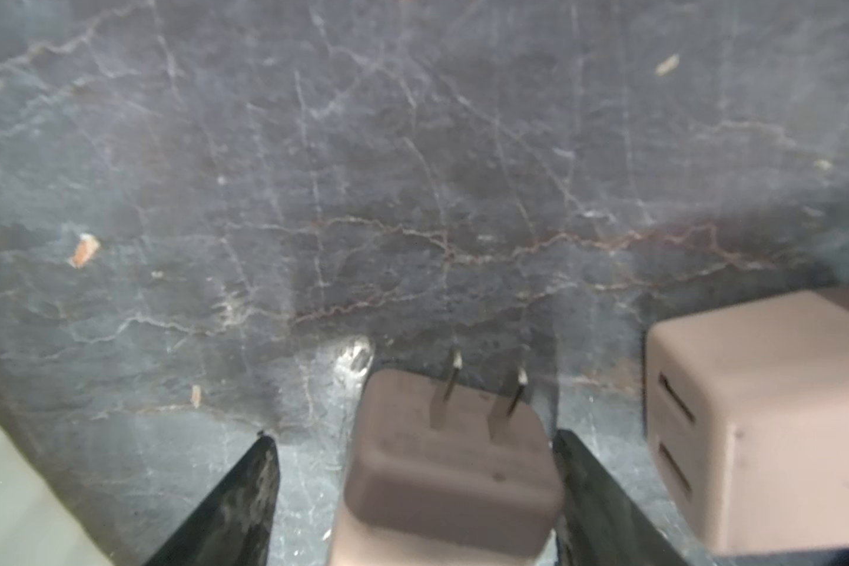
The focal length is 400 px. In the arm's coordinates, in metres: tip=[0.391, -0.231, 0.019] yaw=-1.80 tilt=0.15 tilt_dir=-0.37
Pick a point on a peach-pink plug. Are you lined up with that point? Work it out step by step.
Peach-pink plug: at (448, 468)
Going straight down, the gripper lands at: (406, 472)
Error right in the image: about 0.008 m
Error up in the image: about 0.020 m
Image right, in the arm's axes = (cos(yaw), sin(yaw)) = (cos(-1.80), sin(-1.80)) = (-0.227, -0.974)
Image up, in the arm's axes = (-sin(yaw), cos(yaw)) = (0.974, -0.227)
Move = error right * image right + error up * image up = 0.008 * (-0.227, -0.974) + 0.020 * (0.974, -0.227) = (0.018, -0.012) m
Goal = tip + move = (0.391, -0.231) + (0.018, -0.012) = (0.409, -0.243) m
Length of the move = sqrt(0.018^2 + (-0.012)^2) = 0.022 m
Lined up (within 0.02 m)? 0.022 >= 0.02, so no
